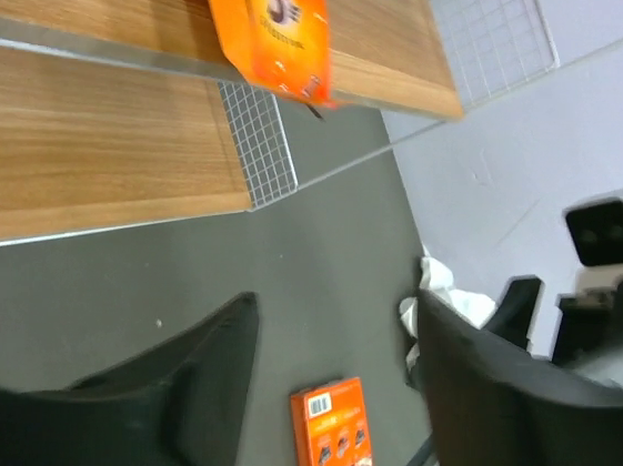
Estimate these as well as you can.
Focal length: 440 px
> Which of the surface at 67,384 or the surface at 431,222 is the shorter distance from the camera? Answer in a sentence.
For the surface at 67,384 versus the surface at 431,222, closer to the camera is the surface at 67,384.
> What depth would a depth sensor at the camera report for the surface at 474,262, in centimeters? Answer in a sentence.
Along the camera's viewing axis, the surface at 474,262 is 74.9 centimetres out.
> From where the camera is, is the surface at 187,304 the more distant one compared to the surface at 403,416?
no
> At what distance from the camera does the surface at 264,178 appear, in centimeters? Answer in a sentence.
Along the camera's viewing axis, the surface at 264,178 is 45.9 centimetres out.
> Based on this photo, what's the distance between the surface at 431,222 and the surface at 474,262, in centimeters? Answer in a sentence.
The surface at 431,222 and the surface at 474,262 sit about 10.5 centimetres from each other.
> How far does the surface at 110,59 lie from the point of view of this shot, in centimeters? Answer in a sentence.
The surface at 110,59 is at a depth of 13.2 centimetres.
